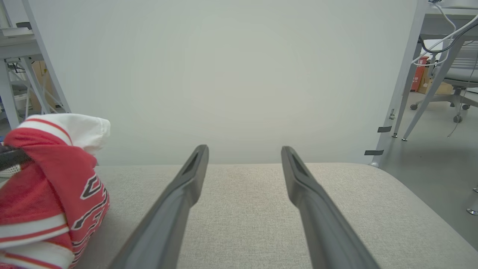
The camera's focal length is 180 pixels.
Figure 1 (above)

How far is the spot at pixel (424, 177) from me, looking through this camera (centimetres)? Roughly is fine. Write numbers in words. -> One hundred seven centimetres.
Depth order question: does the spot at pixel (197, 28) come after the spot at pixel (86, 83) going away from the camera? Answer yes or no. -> No.
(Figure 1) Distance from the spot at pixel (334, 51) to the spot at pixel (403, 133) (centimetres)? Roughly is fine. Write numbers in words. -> One hundred sixty centimetres.
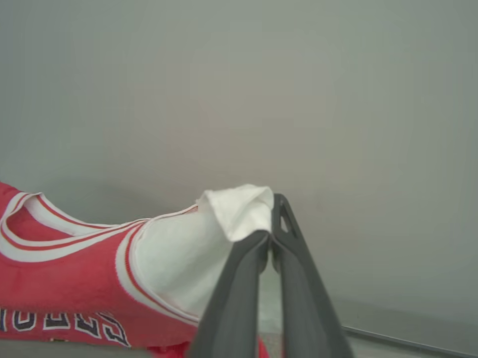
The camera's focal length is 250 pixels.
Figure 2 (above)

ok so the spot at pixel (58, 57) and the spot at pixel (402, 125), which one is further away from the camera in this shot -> The spot at pixel (58, 57).
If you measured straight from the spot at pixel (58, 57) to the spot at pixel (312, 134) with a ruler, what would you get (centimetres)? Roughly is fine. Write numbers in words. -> Thirty-three centimetres.
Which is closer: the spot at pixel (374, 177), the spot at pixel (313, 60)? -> The spot at pixel (313, 60).
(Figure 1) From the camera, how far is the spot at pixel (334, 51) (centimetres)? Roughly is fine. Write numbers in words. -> Fifty-five centimetres.
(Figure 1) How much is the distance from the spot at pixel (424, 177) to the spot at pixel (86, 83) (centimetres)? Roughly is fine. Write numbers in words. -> One hundred eighty-one centimetres.
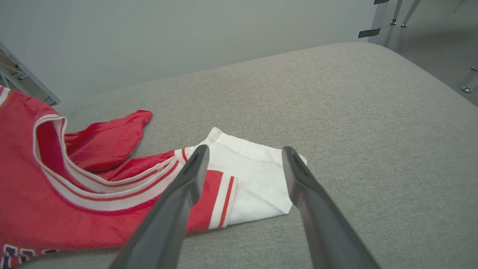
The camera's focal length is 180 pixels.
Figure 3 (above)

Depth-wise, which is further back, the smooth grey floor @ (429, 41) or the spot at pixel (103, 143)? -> The smooth grey floor @ (429, 41).
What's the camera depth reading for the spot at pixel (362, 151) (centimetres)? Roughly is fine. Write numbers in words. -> Twenty-one centimetres.
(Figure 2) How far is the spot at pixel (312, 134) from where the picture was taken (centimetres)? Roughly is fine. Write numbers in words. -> Twenty-eight centimetres.
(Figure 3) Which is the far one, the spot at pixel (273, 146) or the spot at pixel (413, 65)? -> The spot at pixel (413, 65).
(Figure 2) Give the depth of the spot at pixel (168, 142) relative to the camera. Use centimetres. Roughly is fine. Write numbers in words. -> Thirty-five centimetres.
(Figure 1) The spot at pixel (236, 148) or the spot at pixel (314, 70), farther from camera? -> The spot at pixel (236, 148).
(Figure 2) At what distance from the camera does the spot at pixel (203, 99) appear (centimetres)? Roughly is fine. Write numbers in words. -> Twenty-nine centimetres.
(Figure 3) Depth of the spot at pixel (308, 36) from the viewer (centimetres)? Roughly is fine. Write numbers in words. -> Fifty-nine centimetres.
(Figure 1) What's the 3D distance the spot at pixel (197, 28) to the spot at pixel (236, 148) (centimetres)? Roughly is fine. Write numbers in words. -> Forty-three centimetres.
